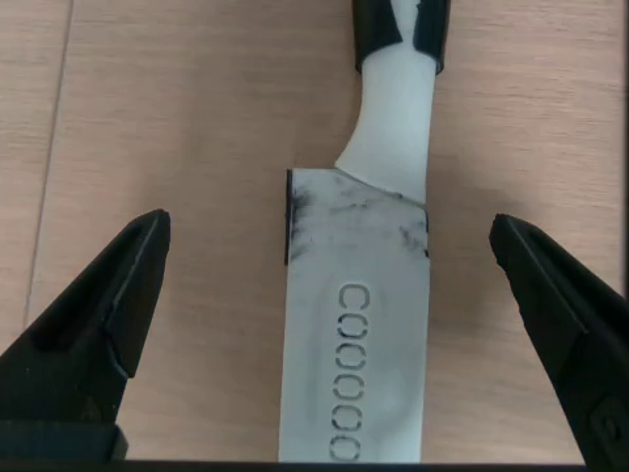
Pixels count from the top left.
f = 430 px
Tell me how far it is between the spot at pixel 579,317 and the spot at pixel 308,42. Measure in inches. Number only.
Answer: 5.4
Tell me how far it is between the spot at pixel 397,83 and the spot at pixel 292,151. Measure in inches. Number only.
Answer: 1.8
Tell me how far it is between the spot at pixel 257,223 and the spot at pixel 219,80. Measure in inches. Number only.
Answer: 2.4
Compute the depth of the spot at pixel 397,83 in camera coordinates. Measure in inches. Number only.
Answer: 5.8
Identify whichever of the spot at pixel 579,317 and the spot at pixel 13,203 lies farther from the camera.
Answer: spot at pixel 13,203
Along the viewing direction, how far away is the spot at pixel 292,151 (inches)? Number only.
Answer: 6.5
